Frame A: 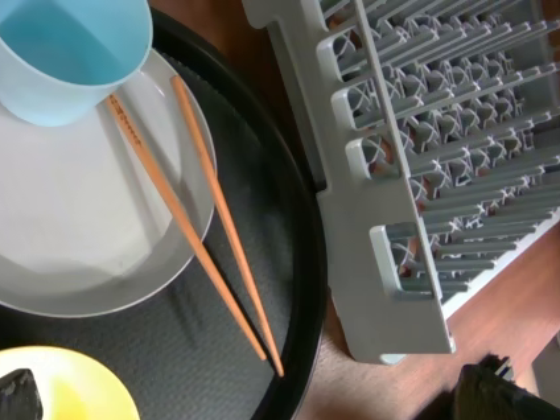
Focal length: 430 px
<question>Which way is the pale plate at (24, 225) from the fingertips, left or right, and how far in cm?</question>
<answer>Something like 13.3 centimetres to the left.</answer>
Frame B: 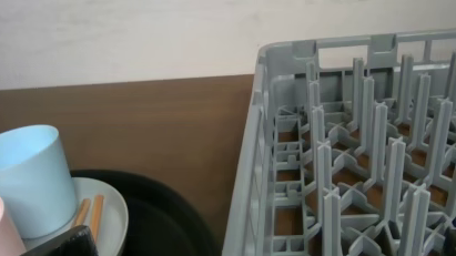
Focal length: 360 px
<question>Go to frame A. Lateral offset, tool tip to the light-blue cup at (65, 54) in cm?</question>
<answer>11.5 centimetres to the left or so.</answer>
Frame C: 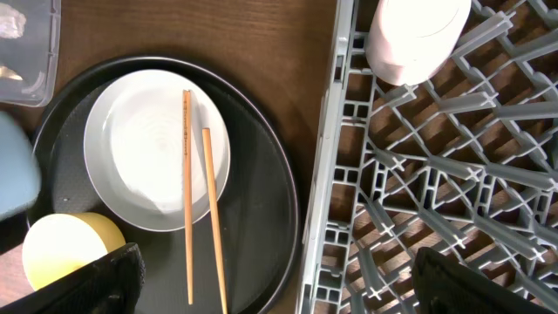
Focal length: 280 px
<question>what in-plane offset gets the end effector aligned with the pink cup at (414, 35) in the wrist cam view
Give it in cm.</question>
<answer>Approximately 9.3 centimetres to the right and 6.7 centimetres up.</answer>
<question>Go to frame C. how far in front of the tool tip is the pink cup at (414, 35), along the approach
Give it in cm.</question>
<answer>13.7 centimetres from the fingertips.</answer>
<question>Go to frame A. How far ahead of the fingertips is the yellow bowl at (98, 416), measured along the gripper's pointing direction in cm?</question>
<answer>10.3 centimetres or so.</answer>
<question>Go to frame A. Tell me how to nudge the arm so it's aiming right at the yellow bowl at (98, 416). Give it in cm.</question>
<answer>The move is 8.6 centimetres to the left and 12.6 centimetres down.</answer>
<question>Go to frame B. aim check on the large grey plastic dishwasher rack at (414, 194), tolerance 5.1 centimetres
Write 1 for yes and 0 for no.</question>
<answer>0</answer>
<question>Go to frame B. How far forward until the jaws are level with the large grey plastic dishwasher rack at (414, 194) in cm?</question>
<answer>The large grey plastic dishwasher rack at (414, 194): 9.8 centimetres.</answer>
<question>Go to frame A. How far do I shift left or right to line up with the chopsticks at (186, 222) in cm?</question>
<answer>4.2 centimetres to the left.</answer>
